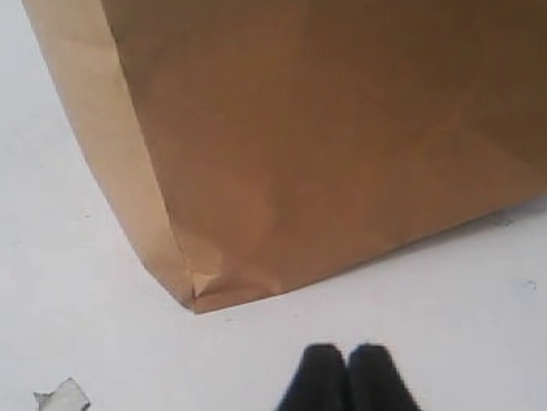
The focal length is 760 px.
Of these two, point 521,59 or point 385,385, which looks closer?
point 385,385

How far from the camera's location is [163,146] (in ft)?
0.980

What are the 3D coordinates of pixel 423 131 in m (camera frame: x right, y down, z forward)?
(0.065, -0.032, 0.324)

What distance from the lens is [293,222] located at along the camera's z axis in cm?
34.0

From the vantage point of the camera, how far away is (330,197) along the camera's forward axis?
337 millimetres

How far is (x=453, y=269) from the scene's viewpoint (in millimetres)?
381

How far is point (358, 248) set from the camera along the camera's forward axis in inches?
14.11

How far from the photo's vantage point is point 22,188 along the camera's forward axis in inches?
17.38

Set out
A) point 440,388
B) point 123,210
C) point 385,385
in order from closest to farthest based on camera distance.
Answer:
point 385,385 < point 440,388 < point 123,210

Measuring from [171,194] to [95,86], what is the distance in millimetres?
51

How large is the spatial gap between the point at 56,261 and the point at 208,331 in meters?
0.093

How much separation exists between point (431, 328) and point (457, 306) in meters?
0.021

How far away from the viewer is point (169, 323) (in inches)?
13.91

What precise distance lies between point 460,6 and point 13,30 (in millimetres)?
432

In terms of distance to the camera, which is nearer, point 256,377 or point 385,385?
point 385,385

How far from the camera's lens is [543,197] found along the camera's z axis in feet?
1.408

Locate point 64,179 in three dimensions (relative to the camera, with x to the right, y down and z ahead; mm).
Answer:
(-119, -15, 449)

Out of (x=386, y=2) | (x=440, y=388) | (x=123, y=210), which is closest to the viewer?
(x=386, y=2)

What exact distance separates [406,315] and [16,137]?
27.4 cm

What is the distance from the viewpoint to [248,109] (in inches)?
11.80

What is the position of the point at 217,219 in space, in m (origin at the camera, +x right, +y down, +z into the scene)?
(-0.023, 0.006, 0.326)

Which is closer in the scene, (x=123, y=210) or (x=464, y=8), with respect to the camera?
(x=464, y=8)

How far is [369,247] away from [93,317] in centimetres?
13.0
